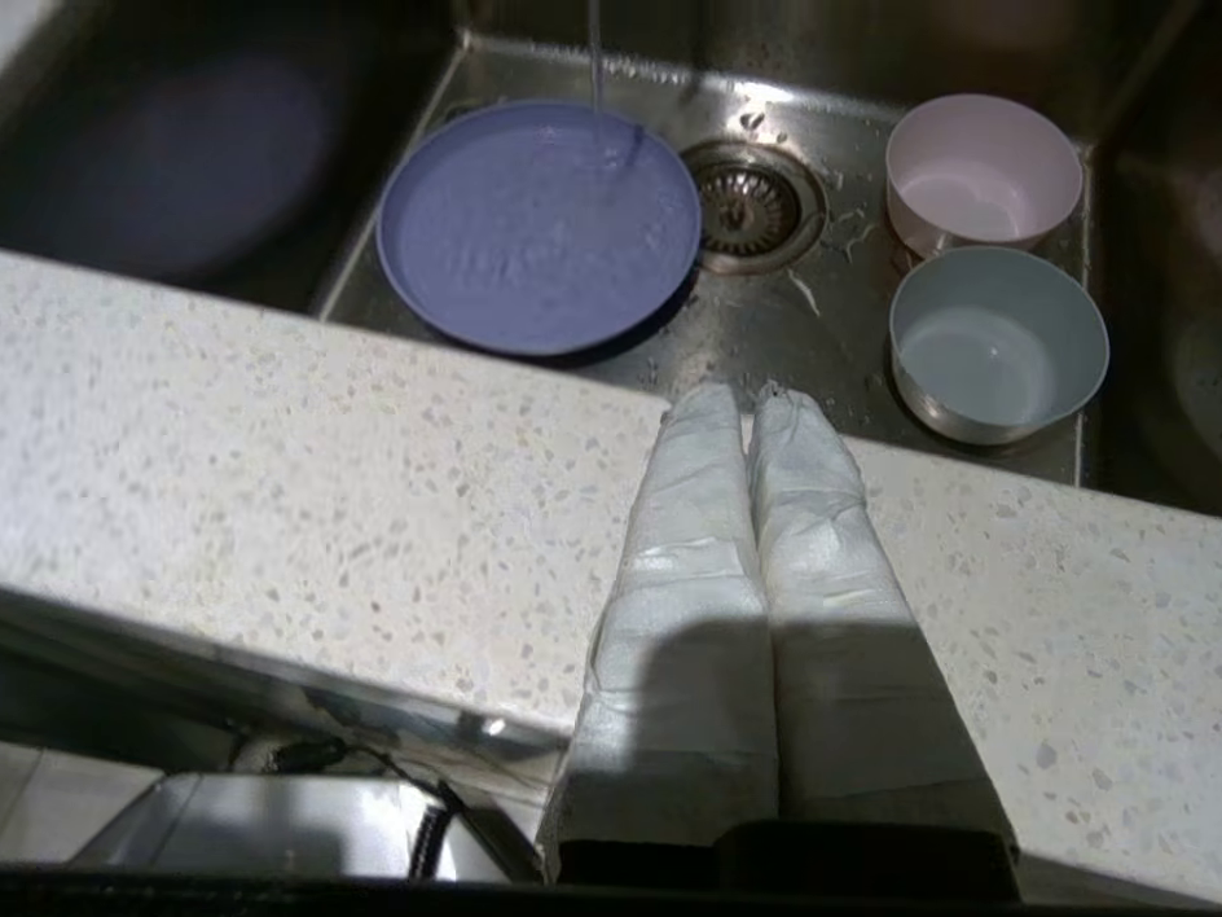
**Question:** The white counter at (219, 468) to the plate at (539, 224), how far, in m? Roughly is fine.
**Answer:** 0.35

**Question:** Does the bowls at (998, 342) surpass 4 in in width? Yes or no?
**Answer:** Yes.

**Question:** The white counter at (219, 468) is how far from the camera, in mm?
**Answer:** 241

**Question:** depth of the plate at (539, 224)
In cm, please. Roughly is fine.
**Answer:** 54

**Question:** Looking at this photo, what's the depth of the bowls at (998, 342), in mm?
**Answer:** 516

